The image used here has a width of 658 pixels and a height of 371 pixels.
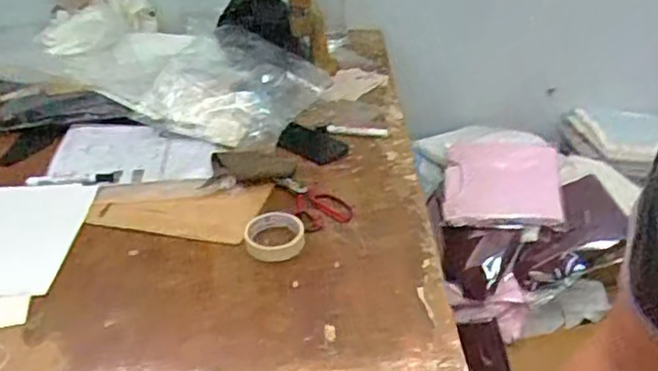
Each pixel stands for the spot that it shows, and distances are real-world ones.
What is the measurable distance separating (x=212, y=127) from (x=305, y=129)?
0.18 metres

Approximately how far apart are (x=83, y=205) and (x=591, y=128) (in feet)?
4.39

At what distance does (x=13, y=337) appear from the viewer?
796mm

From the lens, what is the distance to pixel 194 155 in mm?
1135

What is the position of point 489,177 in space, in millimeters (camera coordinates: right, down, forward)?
(392, -20, 1529)

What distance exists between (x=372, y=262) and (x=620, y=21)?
1.27m

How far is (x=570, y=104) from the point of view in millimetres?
1803

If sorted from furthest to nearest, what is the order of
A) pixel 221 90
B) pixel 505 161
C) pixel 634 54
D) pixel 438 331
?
pixel 634 54 > pixel 505 161 > pixel 221 90 > pixel 438 331

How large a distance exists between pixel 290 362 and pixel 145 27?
1056mm

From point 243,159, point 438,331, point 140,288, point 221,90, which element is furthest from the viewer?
point 221,90

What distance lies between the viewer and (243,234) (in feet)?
3.13

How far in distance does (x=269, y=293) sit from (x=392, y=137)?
0.46 metres

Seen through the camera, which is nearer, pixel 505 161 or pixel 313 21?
pixel 313 21

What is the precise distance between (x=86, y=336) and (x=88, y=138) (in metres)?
0.49

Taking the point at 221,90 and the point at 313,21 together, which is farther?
the point at 313,21

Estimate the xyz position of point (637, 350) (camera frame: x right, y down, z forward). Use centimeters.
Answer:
(21.7, 11.6, 44.1)

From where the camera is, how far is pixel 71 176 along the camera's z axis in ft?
3.53

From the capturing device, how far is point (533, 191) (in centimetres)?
150.4

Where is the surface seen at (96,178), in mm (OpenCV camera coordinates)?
(-400, -11, 1077)

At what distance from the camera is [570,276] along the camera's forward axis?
1.37 m

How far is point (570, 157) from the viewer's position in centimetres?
163.6

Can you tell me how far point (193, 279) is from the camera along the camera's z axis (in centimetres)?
89.5

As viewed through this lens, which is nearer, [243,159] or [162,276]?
[162,276]
